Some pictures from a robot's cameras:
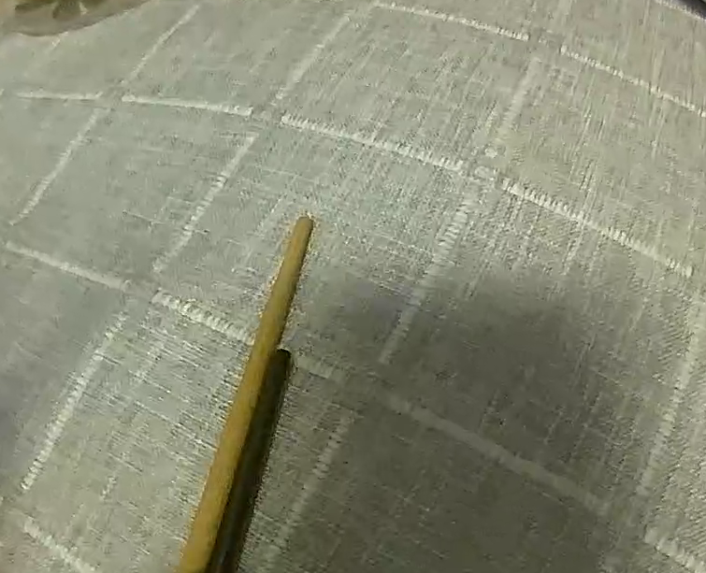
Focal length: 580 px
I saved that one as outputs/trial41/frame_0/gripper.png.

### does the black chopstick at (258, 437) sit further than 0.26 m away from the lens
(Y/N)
N

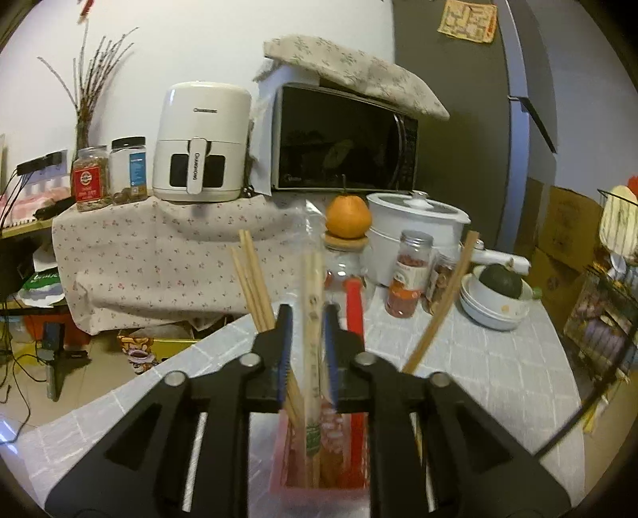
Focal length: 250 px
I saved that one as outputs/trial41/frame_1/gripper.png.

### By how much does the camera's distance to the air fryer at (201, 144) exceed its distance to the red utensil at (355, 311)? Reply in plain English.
Around 0.284 m deeper.

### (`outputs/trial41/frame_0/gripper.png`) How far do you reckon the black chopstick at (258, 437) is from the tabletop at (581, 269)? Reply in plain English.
Roughly 0.093 m in a straight line.

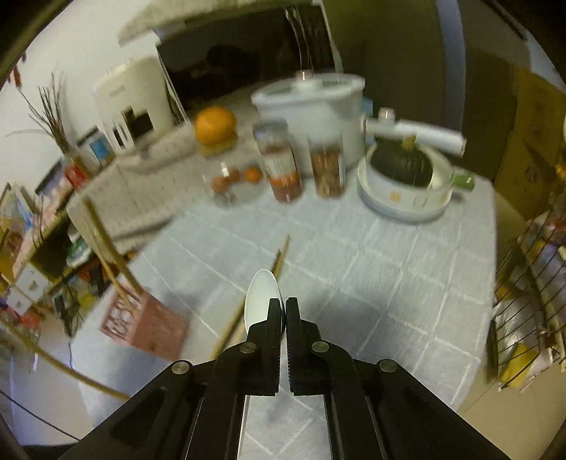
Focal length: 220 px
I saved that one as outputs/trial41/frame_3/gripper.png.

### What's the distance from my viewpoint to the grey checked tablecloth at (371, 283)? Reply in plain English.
Close to 0.265 m.

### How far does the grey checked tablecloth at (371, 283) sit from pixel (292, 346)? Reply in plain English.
The distance is about 0.213 m.

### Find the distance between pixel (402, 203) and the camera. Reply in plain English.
The camera is 0.275 m from pixel (402, 203).

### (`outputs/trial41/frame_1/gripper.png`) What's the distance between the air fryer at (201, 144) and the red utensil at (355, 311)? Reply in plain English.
Around 0.443 m, point to point.

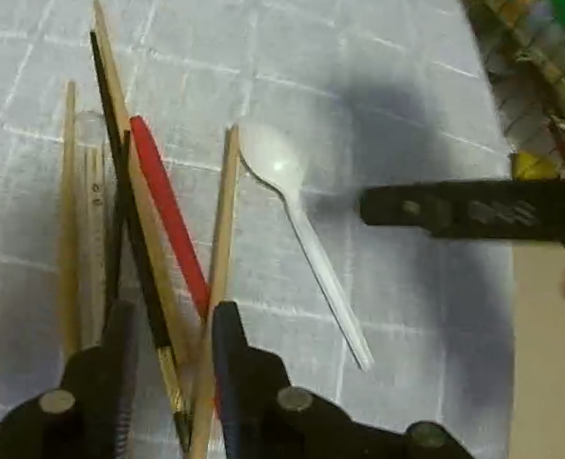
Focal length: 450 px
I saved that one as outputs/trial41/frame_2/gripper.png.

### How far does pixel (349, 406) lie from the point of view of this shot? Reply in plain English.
I'd estimate 0.222 m.

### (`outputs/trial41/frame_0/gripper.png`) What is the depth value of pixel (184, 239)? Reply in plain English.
It's about 0.163 m away.

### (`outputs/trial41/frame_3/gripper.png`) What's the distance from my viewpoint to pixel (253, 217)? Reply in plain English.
That's 0.395 m.

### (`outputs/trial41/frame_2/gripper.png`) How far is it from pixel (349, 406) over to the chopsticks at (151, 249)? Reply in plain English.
About 0.132 m, straight-line.

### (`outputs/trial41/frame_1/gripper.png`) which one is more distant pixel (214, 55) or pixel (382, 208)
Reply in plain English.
Pixel (214, 55), it's more distant.

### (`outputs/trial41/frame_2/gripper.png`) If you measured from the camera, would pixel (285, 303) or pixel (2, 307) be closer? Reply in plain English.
Pixel (2, 307), it seems.

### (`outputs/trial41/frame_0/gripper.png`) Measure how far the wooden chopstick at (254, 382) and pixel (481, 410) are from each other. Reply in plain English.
It's about 0.054 m.

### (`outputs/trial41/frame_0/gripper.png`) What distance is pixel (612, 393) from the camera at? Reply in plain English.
0.128 m or so.

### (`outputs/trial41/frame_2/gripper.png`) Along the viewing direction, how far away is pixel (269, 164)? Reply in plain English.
Its depth is about 0.253 m.

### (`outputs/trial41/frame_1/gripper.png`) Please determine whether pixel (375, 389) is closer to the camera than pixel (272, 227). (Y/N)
Y

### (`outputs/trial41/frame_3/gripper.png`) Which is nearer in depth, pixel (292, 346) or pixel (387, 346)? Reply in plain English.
Pixel (292, 346).

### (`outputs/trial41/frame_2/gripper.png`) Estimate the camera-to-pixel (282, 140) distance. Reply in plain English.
Somewhere near 0.262 m.

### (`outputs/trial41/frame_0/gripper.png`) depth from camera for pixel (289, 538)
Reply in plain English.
Pixel (289, 538) sits about 0.118 m away.

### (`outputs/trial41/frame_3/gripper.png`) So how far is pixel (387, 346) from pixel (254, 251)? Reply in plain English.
Around 0.237 m, point to point.

